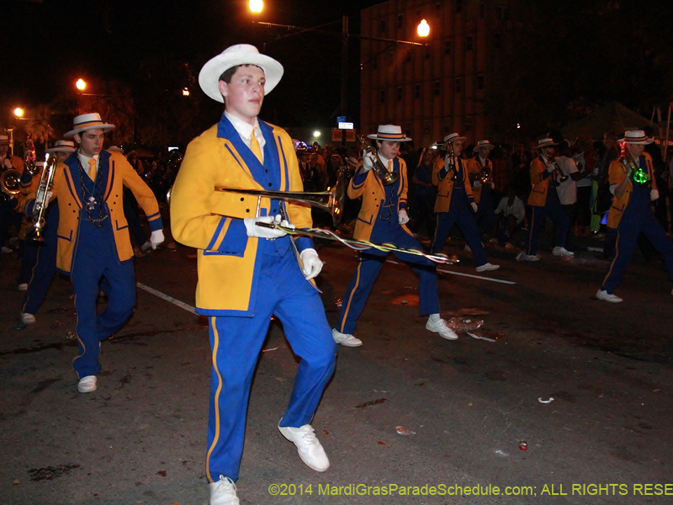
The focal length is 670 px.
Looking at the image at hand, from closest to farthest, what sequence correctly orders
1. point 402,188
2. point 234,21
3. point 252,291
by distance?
1. point 252,291
2. point 402,188
3. point 234,21

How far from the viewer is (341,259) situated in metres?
12.4

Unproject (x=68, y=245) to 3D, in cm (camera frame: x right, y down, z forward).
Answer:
(-214, -6, 537)

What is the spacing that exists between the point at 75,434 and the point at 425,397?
251 cm

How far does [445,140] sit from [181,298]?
468cm

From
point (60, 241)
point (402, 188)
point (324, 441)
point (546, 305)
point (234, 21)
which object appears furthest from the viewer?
point (234, 21)

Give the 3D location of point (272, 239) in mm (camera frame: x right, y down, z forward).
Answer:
(-334, -68, 3467)

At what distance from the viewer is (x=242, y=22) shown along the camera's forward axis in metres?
39.3

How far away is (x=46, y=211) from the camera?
7.09m

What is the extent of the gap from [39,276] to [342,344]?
11.9 ft

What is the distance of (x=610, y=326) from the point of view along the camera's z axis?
7.28m

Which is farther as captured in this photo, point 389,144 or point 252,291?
point 389,144

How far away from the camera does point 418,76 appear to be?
5507cm

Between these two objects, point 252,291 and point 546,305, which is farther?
point 546,305

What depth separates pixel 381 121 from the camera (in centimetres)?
5927

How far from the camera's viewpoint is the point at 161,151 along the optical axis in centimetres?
4434

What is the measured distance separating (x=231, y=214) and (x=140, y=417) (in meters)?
2.11

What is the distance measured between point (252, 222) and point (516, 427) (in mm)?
2449

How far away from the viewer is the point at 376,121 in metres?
59.6

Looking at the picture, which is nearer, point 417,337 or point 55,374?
point 55,374

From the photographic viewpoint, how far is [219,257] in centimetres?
342

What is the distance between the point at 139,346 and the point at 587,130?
1488 cm

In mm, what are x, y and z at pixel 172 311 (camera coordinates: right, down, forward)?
(-1980, 718, 8104)
